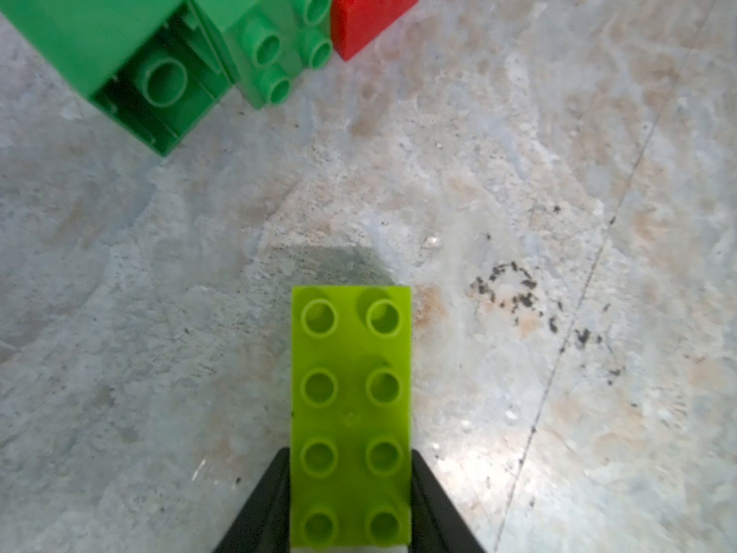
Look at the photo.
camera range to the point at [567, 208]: 4.2 inches
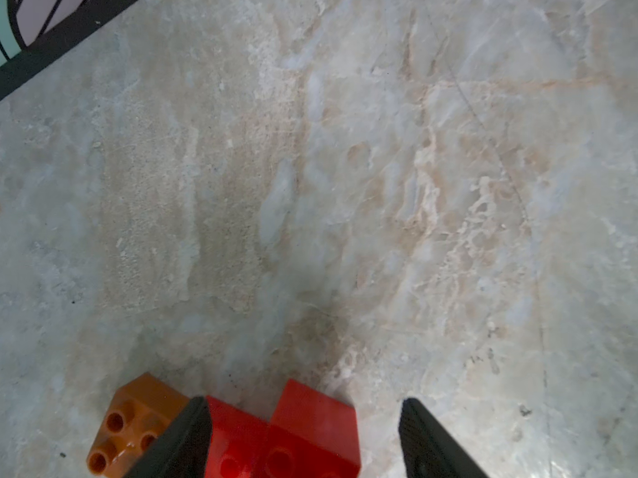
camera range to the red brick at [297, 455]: 4.0 inches
